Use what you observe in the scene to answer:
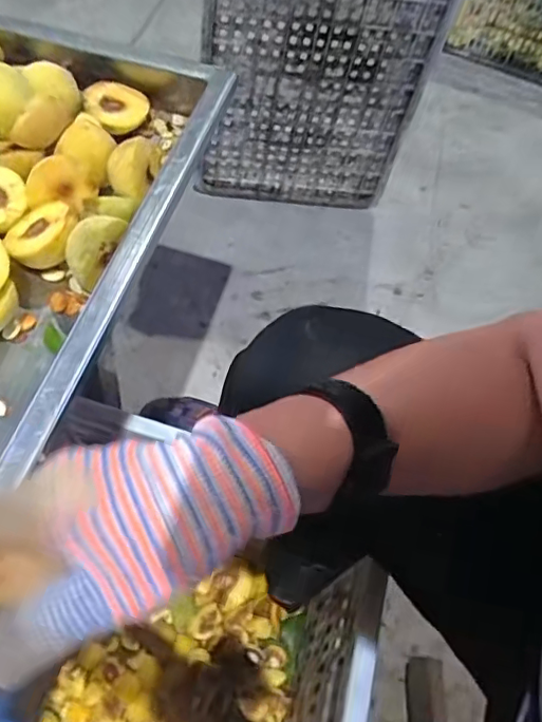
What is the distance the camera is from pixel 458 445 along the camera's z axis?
0.335 meters

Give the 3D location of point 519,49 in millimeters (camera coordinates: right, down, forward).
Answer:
(583, -745, 1455)

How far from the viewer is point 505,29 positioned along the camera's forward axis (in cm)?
144.2

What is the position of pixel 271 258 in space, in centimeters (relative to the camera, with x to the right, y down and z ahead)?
(-0.3, -18.6, 106.4)

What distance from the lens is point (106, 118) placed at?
0.545 meters

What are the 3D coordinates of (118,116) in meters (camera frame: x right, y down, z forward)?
(-0.147, -0.237, 0.553)

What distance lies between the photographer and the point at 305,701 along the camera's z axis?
0.565 m

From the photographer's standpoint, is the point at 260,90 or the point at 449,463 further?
the point at 260,90

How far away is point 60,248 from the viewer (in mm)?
437

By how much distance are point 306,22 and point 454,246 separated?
19.44 inches

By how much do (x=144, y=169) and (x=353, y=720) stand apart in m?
0.459

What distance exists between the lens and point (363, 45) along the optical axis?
2.842 feet

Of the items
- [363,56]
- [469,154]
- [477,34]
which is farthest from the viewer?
[477,34]

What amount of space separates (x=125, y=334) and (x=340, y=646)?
1.788 feet

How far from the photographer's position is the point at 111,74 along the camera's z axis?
1.898 feet

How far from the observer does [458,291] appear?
1.095m

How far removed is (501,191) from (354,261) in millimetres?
390

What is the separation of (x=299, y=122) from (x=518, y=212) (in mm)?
502

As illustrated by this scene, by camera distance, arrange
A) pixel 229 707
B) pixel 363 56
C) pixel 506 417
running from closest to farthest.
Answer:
pixel 506 417, pixel 229 707, pixel 363 56

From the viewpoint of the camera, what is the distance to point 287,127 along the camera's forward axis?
983 mm

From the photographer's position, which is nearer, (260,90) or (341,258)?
(260,90)

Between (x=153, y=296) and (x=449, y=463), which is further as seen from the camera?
(x=153, y=296)

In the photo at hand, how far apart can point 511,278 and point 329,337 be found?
787 mm
